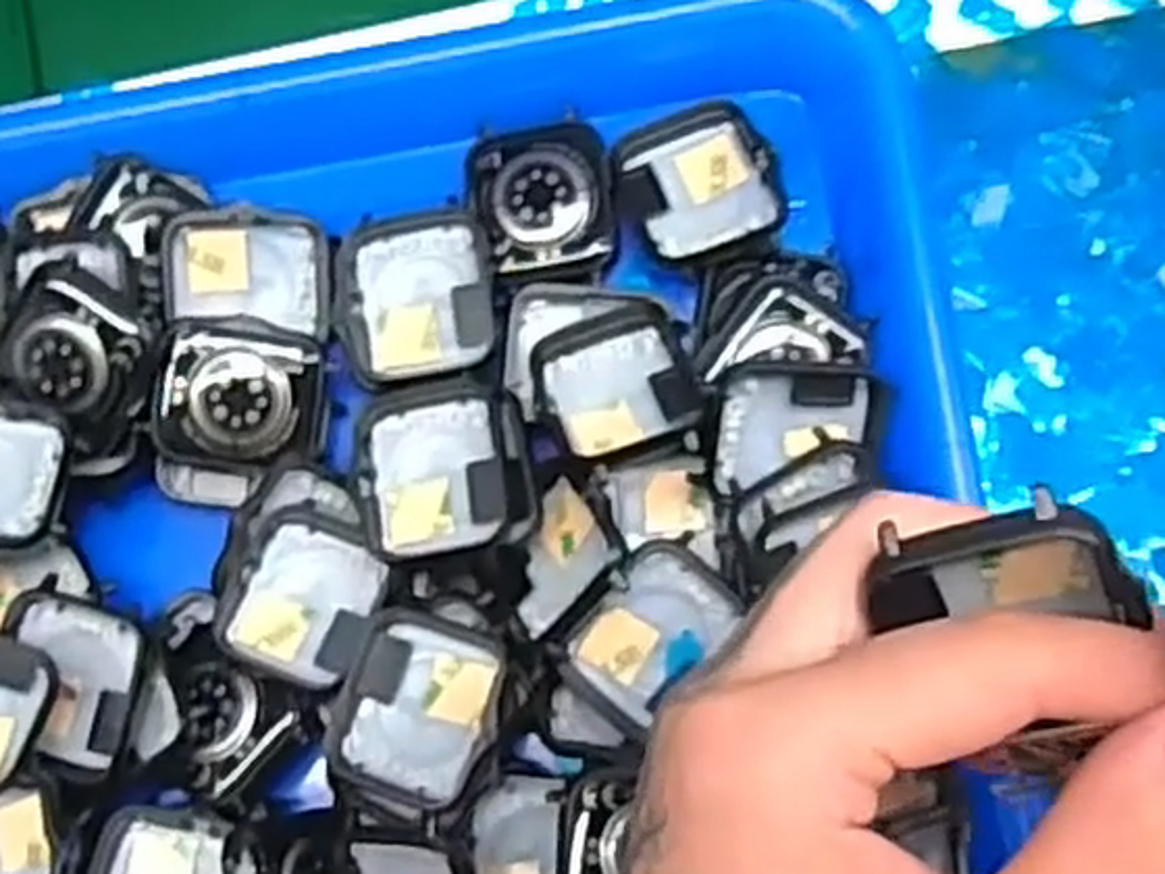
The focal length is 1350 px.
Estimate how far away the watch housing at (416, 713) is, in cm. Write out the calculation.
Edge pixels: (449, 621), (386, 808)
Actual size ≈ 4.7 cm
Size in the image = √((449 - 386)² + (808 - 621)²) = 197 px
Depth = focal length · actual size / size in the image = 1350 · 4.7 / 197 = 32.2 cm
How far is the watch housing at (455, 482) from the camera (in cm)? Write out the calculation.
Edge pixels: (445, 381), (443, 556)
Actual size ≈ 4.3 cm
Size in the image = √((445 - 443)² + (556 - 381)²) = 175 px
Depth = focal length · actual size / size in the image = 1350 · 4.3 / 175 = 33.2 cm
